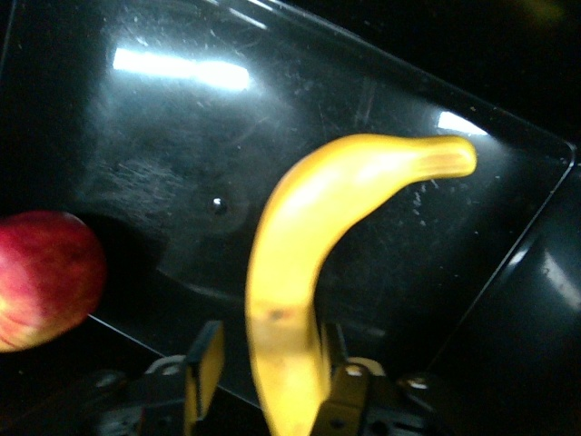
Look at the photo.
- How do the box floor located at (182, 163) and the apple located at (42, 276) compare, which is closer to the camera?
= apple
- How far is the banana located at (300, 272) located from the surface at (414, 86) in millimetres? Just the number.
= 105
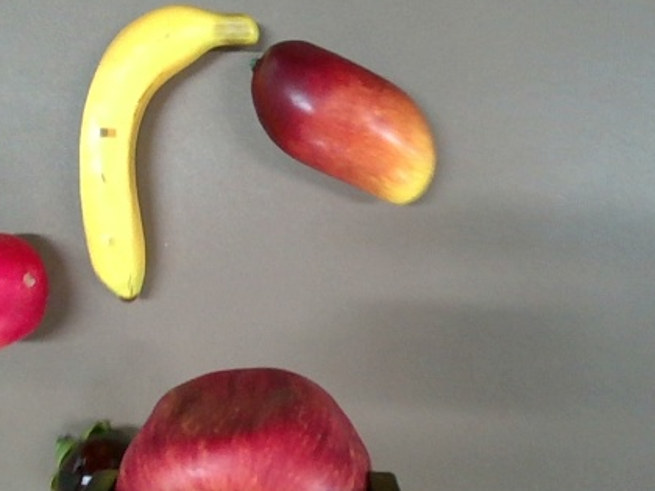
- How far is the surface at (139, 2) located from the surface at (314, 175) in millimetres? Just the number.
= 155
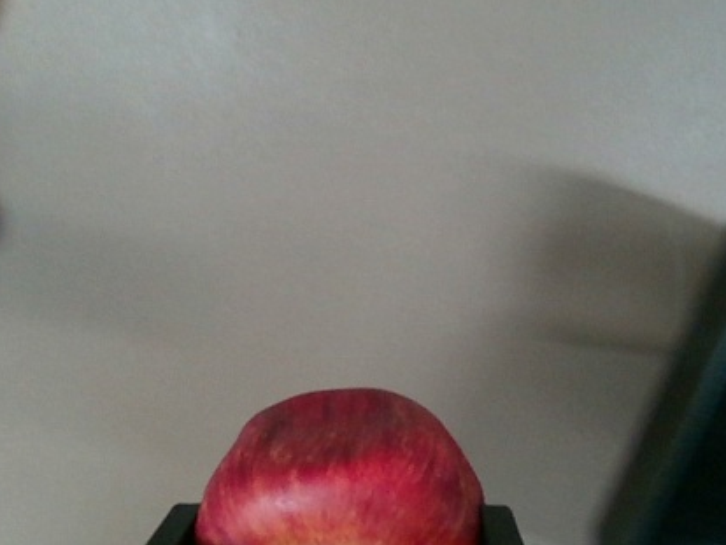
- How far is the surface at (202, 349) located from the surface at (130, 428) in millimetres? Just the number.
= 89
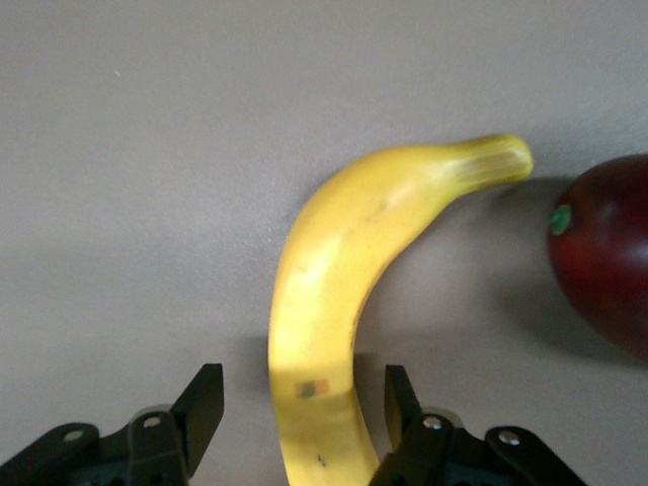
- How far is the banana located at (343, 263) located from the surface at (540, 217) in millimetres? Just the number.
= 80
